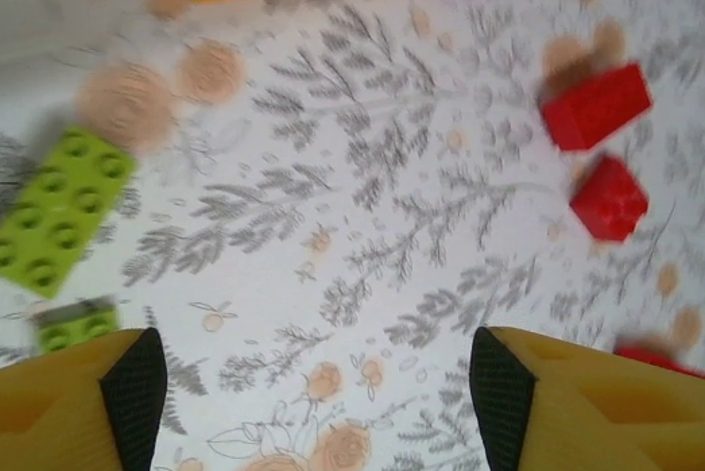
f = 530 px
Explaining to a person looking back at the camera: is the red lego brick seen at (609, 203) on their right or left relative to the green brick seen at (41, 239)?
Answer: left
A laser rangefinder at the camera fires one pulse that strikes both the red lego brick seen at (609, 203) and the green brick seen at (41, 239). Does the reflection off the red lego brick seen at (609, 203) come back later?
Answer: yes
After trading the spots of the red lego brick seen at (609, 203) and the green brick seen at (41, 239), which way would the green brick seen at (41, 239) have moved in the picture, right or left?
Answer: right
If a radar at the camera scanned the scene, which of the red lego brick seen at (609, 203) or the green brick seen at (41, 239) would give the shorter echo delay?
Answer: the green brick
